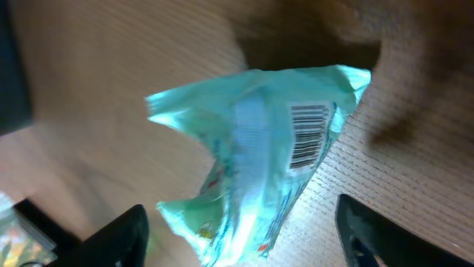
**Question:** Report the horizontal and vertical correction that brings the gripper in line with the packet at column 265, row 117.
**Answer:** Right 1.1 cm, up 4.0 cm

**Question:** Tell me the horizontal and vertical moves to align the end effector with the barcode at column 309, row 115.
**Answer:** Right 2.9 cm, up 3.9 cm

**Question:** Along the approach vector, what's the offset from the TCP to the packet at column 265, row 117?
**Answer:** 0.9 cm

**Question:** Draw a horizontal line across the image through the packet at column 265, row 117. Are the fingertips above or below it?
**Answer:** Below

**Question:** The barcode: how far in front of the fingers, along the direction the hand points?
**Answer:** 1.4 cm

